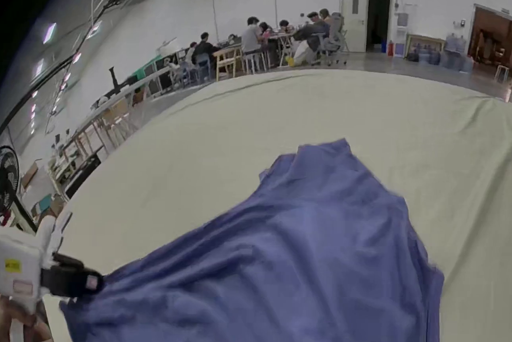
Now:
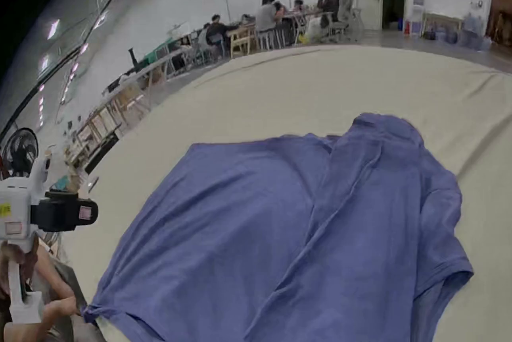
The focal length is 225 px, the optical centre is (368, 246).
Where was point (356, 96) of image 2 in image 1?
[339, 135]
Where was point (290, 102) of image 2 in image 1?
[263, 142]
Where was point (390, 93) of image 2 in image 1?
[378, 130]
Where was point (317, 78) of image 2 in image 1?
[295, 110]
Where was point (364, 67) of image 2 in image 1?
[347, 96]
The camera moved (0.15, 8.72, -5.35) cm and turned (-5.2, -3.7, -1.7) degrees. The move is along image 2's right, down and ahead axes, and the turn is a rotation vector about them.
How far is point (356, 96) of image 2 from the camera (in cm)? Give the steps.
In image 1: (339, 135)
Lens distortion: too large to triangulate
Depth ≈ 45.5 cm
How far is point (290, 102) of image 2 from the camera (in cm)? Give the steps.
In image 1: (263, 142)
Lens distortion: too large to triangulate
Depth ≈ 44.8 cm
